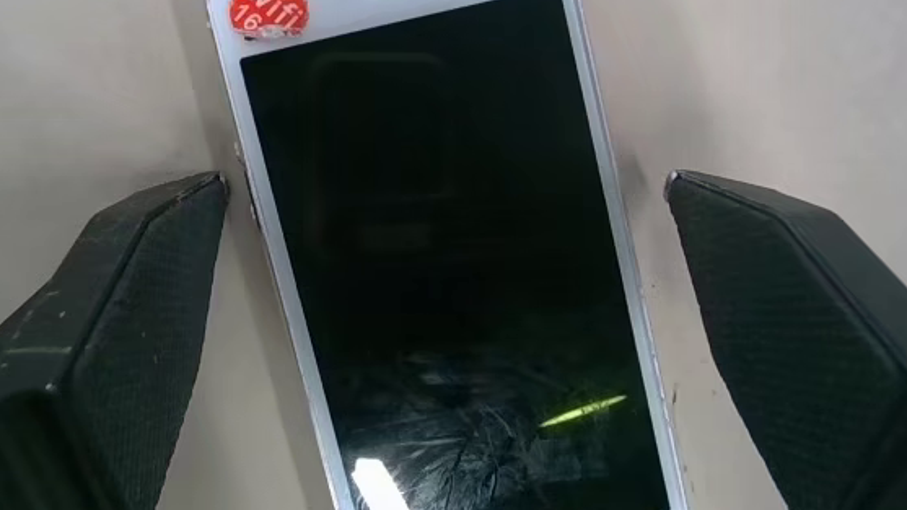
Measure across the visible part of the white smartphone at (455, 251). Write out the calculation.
True size ~ 5.5 cm
Endpoints: (279, 289), (622, 216)
Size in pixels = sqrt((622 - 279)**2 + (289 - 216)**2) = 351 px
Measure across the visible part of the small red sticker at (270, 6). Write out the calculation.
True size ~ 1.1 cm
Endpoints: (230, 6), (306, 6)
Size in pixels = 306 - 230 = 76 px
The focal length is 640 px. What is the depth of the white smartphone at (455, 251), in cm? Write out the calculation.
Distance from the camera = focal length * true size / size in pixels = 640 * 5.5 / 351 = 10.0 cm
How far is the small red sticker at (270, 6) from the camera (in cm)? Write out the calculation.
Distance from the camera = focal length * true size / size in pixels = 640 * 1.1 / 76 = 9.3 cm
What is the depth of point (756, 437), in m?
0.08
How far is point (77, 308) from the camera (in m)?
0.06
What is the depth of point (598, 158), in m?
0.10
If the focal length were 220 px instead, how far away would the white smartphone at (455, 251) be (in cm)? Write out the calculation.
Distance from the camera = focal length * true size / size in pixels = 220 * 5.5 / 351 = 3.4 cm
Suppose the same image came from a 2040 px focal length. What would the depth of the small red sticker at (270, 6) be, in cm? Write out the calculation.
Distance from the camera = focal length * true size / size in pixels = 2040 * 1.1 / 76 = 29.5 cm
